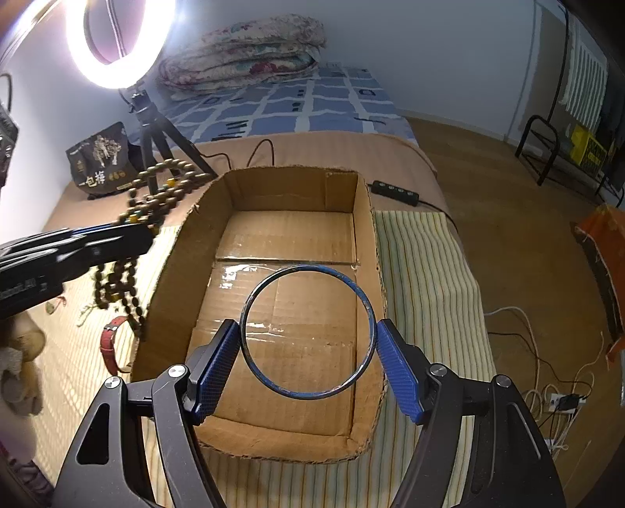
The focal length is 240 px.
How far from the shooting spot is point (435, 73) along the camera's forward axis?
3.155 feet

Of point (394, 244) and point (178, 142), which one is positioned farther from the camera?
point (178, 142)

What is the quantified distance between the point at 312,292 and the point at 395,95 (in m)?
1.488

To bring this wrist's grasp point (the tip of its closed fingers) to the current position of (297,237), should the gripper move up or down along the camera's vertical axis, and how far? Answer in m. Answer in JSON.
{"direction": "up", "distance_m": 0.061}

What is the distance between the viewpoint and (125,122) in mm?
637

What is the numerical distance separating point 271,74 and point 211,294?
959 mm

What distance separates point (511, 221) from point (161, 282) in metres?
1.121

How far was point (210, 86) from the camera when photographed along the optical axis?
0.780m

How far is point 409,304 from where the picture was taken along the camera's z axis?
8.40 inches

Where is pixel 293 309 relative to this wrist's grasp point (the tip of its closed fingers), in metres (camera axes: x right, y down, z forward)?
(-0.013, 0.009, 0.086)

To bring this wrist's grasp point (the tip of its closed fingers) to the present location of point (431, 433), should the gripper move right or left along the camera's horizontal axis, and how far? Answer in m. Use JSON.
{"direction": "right", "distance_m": 0.032}

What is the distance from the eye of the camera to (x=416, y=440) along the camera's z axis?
0.472 ft

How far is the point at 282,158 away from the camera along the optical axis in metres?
0.377

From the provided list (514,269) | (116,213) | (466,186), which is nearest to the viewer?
(116,213)

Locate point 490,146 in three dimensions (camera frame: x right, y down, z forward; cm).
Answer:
(118.4, -73.3, 108.8)

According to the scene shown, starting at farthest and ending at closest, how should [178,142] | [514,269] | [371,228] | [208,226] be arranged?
[514,269] → [178,142] → [208,226] → [371,228]

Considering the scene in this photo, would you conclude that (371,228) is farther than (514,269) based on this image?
No

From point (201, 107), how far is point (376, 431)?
3.146ft

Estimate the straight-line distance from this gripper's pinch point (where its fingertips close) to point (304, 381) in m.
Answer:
0.077

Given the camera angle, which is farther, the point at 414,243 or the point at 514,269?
the point at 514,269

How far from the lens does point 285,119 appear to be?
0.519m

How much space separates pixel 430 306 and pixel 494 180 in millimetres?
1128

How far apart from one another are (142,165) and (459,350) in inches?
22.21

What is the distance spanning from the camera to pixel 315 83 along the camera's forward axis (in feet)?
2.445

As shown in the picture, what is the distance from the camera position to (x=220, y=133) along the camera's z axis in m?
0.503

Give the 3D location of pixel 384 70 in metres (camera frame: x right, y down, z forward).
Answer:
(0.450, -1.101, 1.029)

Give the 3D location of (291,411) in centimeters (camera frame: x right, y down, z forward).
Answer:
(-1.2, 11.9, 16.2)
